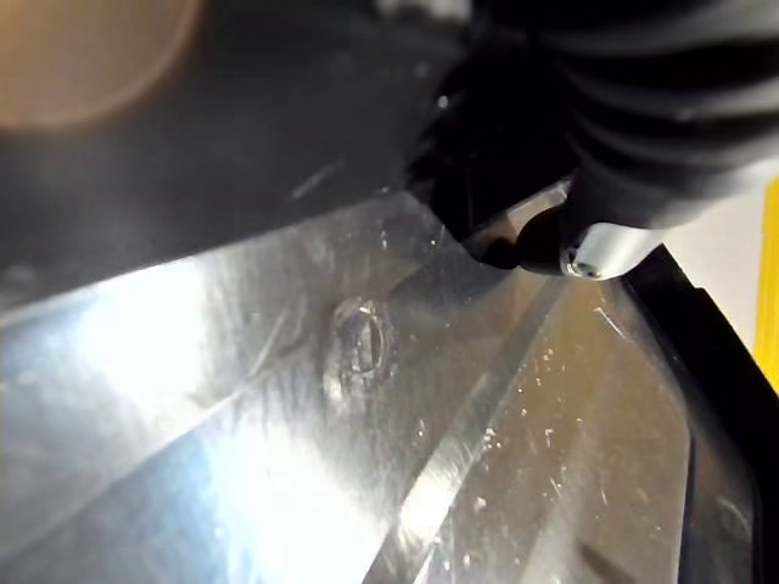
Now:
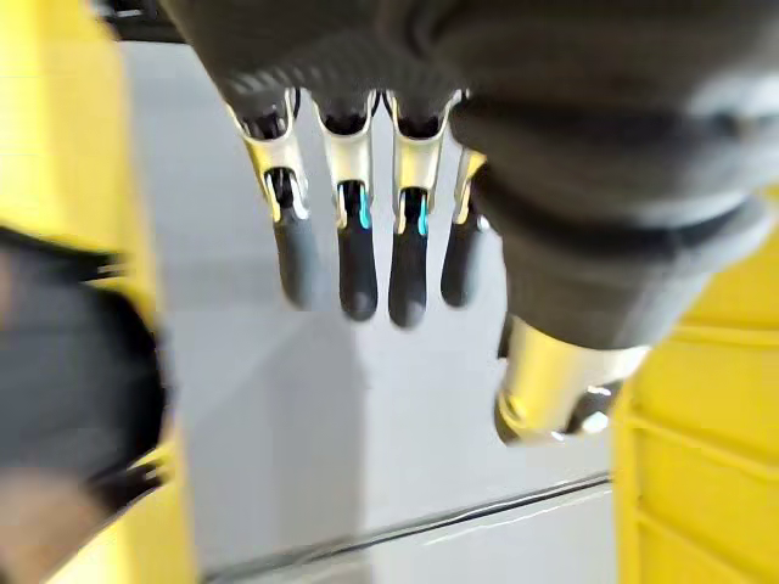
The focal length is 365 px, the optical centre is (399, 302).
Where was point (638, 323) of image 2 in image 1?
moved
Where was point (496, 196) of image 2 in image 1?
on the gripper
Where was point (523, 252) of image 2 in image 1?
on the gripper
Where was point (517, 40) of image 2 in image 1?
on the gripper
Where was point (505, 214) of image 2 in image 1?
on the gripper
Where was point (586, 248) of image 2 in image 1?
on the gripper
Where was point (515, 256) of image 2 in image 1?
on the gripper
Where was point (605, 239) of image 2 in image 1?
on the gripper
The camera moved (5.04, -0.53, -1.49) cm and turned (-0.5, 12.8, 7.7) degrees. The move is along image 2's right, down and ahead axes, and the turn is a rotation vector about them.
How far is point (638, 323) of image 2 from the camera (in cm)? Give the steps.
Same point in image 1: it moved, so can't triangulate
Depth by eye ≈ 7.6 cm
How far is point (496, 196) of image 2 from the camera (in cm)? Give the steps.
Same point in image 1: it moves with the camera, so can't triangulate
Depth by eye ≈ 7.0 cm
